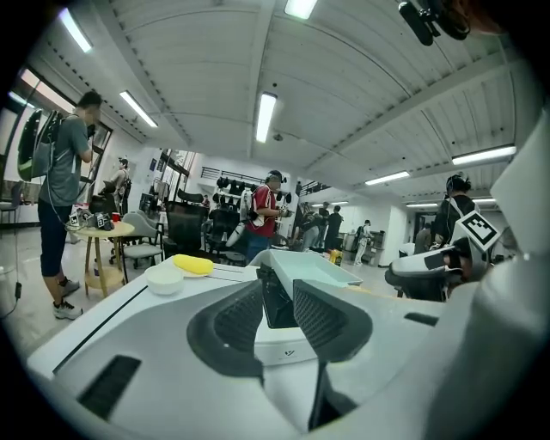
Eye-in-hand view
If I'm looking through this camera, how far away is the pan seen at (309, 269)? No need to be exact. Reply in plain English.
Measured from the camera, the pan seen at (309, 269) is 1 foot away.
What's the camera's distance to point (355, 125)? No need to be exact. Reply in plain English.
From where the picture was taken, point (355, 125) is about 6 feet away.
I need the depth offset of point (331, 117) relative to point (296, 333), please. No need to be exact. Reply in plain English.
How much farther point (331, 117) is than point (296, 333) from the camera: 5 feet.
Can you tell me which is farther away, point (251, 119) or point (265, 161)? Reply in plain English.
Looking at point (251, 119) and point (265, 161), the one further back is point (265, 161).
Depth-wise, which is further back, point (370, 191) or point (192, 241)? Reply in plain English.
Between point (370, 191) and point (192, 241), the one lying at greater depth is point (370, 191).
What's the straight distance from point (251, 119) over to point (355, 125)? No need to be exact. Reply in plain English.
The straight-line distance between point (251, 119) and point (355, 125) is 6 feet.
